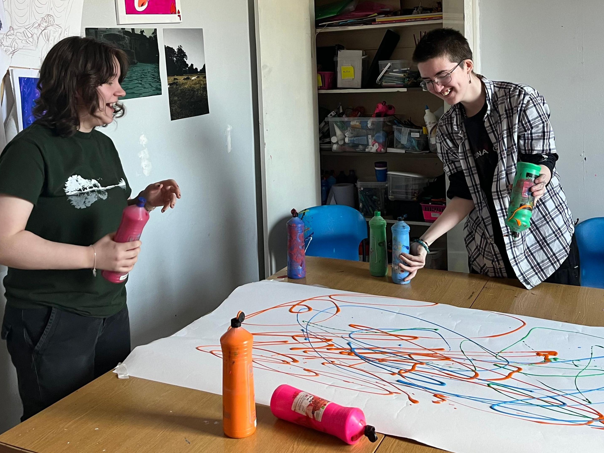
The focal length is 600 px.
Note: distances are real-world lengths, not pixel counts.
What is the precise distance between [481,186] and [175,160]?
1.30 metres

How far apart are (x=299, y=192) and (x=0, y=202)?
222 centimetres

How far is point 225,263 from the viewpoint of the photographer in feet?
10.1

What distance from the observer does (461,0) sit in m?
3.01

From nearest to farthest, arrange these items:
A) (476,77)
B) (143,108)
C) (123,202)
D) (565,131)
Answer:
(123,202)
(476,77)
(143,108)
(565,131)

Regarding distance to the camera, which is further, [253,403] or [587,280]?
[587,280]

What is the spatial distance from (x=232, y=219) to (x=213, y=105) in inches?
23.6

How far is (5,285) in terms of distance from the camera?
1.51m

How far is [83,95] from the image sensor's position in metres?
1.48

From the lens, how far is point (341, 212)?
3041mm

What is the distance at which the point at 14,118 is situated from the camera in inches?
74.3

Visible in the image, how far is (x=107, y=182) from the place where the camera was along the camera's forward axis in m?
1.59

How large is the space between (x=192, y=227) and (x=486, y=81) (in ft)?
4.76

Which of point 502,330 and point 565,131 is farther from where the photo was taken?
point 565,131

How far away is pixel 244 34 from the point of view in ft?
9.91

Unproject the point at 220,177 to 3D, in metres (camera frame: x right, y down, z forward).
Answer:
(-0.40, -0.24, 2.95)

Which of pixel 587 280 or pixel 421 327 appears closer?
pixel 421 327

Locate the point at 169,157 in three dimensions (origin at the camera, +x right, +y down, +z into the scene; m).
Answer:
(-0.58, -0.30, 2.60)

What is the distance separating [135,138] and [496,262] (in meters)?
1.45

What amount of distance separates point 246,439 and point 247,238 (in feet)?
6.83

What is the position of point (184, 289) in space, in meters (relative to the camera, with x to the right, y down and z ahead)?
(-0.55, 0.29, 2.80)

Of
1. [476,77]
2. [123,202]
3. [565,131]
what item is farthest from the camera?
[565,131]

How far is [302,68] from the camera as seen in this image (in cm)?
336
